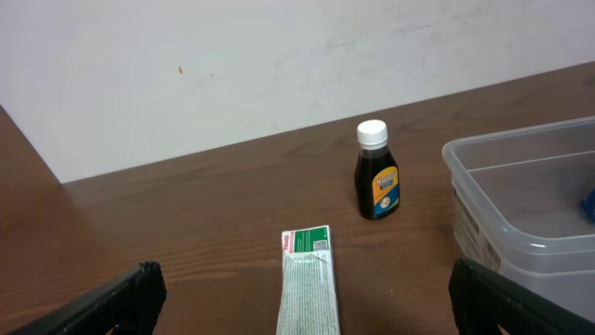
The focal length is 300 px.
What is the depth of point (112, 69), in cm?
54.9
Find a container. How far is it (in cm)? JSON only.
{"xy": [523, 168], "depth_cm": 27.8}
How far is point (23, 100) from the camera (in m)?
0.571
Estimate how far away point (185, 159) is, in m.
0.626
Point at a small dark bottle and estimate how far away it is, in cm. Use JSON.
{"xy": [376, 167], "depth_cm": 31.6}
